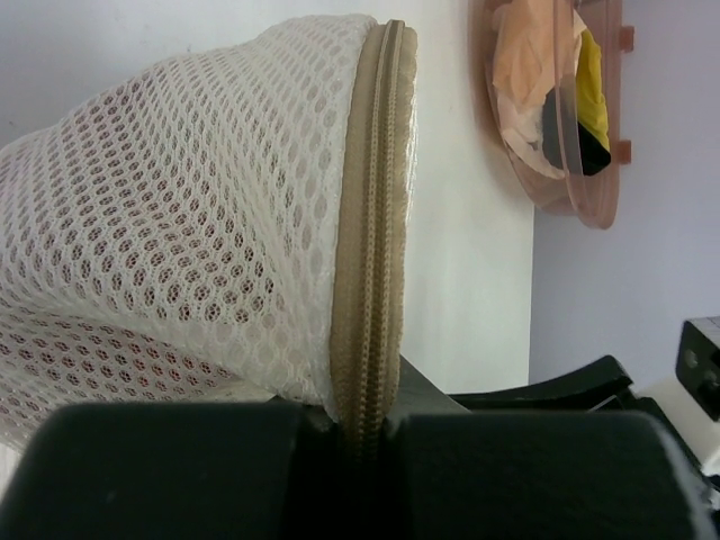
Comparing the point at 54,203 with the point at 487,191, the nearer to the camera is the point at 54,203.
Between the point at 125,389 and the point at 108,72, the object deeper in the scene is the point at 108,72.
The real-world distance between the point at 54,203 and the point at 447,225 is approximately 40.5 cm.
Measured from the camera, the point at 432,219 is 45.2 cm away.
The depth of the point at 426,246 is 44.3 cm.
